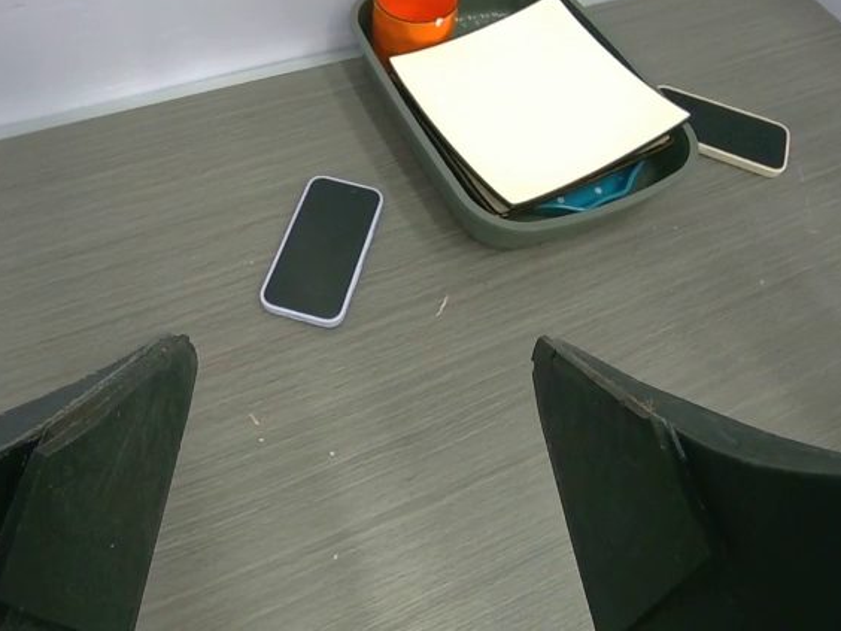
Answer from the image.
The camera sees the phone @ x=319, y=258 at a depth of 52.5 cm.
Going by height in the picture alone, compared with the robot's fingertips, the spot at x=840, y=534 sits lower.
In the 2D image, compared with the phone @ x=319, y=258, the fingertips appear lower.
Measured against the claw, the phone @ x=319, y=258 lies left.
